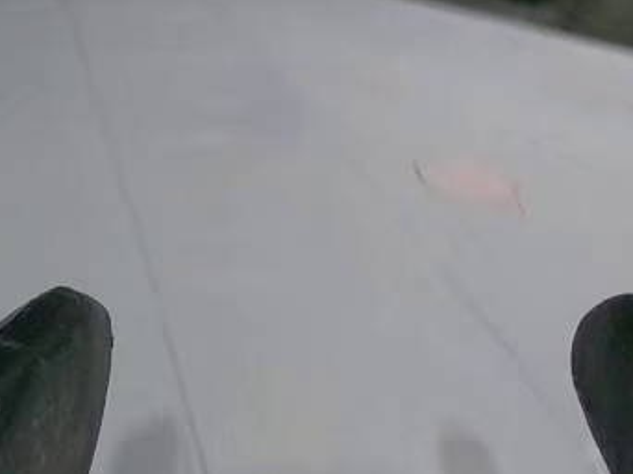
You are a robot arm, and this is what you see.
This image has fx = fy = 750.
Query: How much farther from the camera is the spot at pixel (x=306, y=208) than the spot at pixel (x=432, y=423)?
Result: about 102 mm
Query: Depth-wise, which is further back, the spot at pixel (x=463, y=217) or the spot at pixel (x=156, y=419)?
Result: the spot at pixel (x=463, y=217)
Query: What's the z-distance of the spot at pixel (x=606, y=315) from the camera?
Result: about 101 mm
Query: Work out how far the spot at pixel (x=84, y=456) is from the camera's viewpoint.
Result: about 90 mm
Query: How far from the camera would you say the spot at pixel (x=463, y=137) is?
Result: about 421 mm
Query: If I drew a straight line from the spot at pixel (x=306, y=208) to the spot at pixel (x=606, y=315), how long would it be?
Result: about 213 mm
